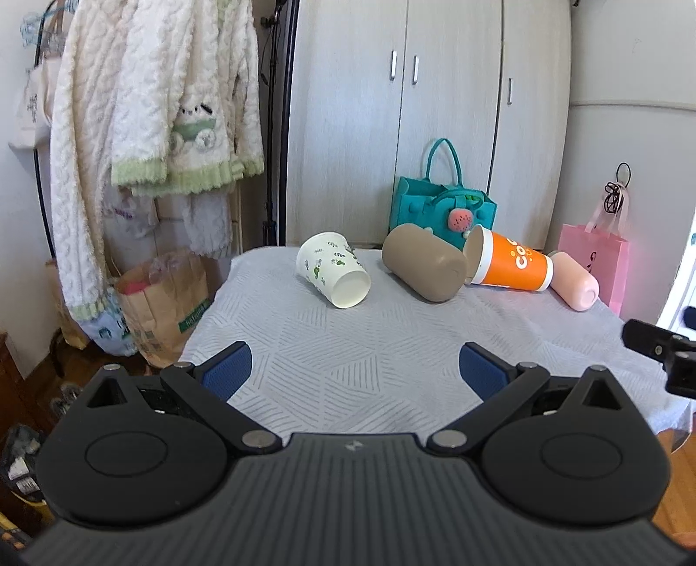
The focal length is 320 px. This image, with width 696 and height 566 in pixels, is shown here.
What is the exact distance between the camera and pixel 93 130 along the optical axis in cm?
54.2

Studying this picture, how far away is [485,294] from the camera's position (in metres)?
0.430

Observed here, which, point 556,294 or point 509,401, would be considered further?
point 556,294

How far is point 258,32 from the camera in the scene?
94.8 cm

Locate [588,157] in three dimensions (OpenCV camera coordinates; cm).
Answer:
(88.1, -41.4, 91.6)

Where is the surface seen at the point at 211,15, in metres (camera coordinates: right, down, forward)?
(-0.305, -0.551, 0.494)

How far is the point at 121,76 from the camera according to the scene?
410mm

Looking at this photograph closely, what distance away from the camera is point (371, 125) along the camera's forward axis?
918 millimetres

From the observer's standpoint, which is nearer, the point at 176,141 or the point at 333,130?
the point at 176,141

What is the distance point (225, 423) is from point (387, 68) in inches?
40.14

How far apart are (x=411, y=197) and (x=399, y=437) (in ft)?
2.668

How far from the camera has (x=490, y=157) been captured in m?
1.001

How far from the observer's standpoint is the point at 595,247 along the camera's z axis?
825 mm

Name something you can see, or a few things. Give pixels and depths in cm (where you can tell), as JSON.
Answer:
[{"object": "pink cup", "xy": [573, 281], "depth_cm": 40.1}, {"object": "paper bag", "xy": [165, 304], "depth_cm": 83.9}, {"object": "brown cup", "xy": [423, 268], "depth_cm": 38.2}, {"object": "teal tote bag", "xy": [440, 204]}, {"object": "grey wardrobe", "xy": [413, 109], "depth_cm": 90.8}, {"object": "white leaf-print paper cup", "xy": [332, 275], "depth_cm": 35.3}]

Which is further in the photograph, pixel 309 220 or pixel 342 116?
pixel 309 220

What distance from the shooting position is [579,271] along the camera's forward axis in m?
0.407

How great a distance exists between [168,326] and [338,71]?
91.0cm

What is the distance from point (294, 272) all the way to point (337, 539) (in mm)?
408
